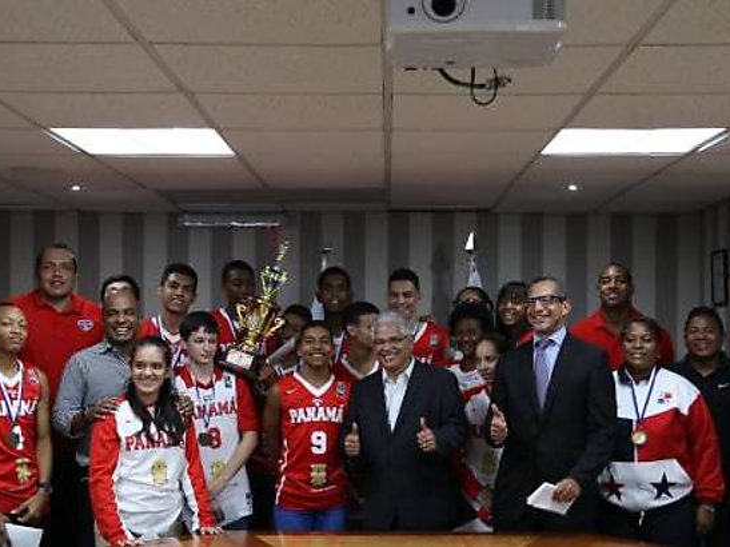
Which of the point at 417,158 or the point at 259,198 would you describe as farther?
the point at 259,198

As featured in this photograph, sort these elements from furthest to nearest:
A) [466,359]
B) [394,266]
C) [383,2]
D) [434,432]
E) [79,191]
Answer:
[394,266] > [79,191] > [466,359] > [434,432] > [383,2]

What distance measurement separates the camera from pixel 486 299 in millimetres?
6675

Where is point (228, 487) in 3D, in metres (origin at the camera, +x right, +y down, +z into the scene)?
(-0.62, 0.97, 4.89)

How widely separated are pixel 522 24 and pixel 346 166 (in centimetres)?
349

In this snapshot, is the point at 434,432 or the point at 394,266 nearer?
the point at 434,432

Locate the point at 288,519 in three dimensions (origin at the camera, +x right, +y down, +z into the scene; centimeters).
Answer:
(-35, 112, 489)

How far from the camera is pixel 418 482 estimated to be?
177 inches

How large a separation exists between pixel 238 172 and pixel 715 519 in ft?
10.5

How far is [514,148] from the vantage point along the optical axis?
17.5ft

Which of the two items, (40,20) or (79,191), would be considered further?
(79,191)

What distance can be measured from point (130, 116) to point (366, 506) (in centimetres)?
192

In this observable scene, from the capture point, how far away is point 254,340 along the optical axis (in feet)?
18.0

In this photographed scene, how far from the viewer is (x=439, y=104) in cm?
426

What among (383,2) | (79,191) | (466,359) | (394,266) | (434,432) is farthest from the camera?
(394,266)

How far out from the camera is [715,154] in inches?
215

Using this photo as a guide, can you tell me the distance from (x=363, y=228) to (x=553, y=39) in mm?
5855

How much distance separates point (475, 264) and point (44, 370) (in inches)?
151

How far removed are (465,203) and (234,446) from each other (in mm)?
3491

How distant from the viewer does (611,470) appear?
460 centimetres

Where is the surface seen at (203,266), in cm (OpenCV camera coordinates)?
(-126, -6, 841)

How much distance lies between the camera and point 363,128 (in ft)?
15.7

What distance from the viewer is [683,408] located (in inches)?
181
